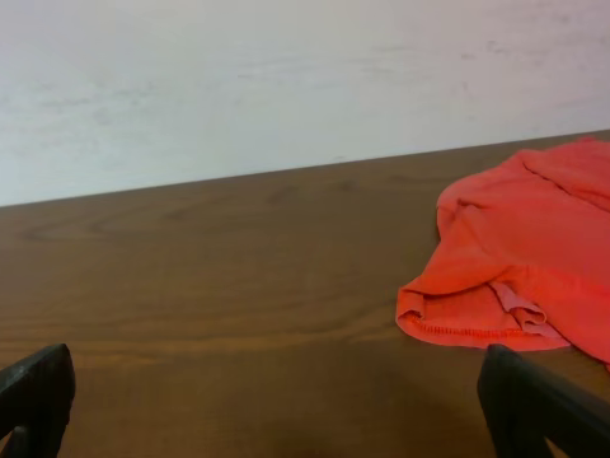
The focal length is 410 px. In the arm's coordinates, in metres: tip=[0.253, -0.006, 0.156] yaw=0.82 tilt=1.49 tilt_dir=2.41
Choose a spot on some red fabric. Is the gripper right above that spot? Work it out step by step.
Red fabric: pixel (559, 258)
Going straight down, the gripper lands: below the picture
Error right in the picture ≈ 0.213 m
Error up in the picture ≈ 0.220 m
Picture right, in the arm's axes = (cos(yaw), sin(yaw)) = (cos(0.82), sin(0.82)) = (0.682, 0.731)
Picture up, in the arm's axes = (-sin(yaw), cos(yaw)) = (-0.731, 0.682)
Move = error right × picture right + error up × picture up = 0.213 × (0.682, 0.731) + 0.220 × (-0.731, 0.682) = (-0.016, 0.306) m
Goal = tip + move = (0.253, -0.006) + (-0.016, 0.306) = (0.237, 0.300) m
Distance to move = √((-0.016)² + 0.306²) = 0.306 m
Lined up (within 0.02 m)? 0.306 ≥ 0.02, so no
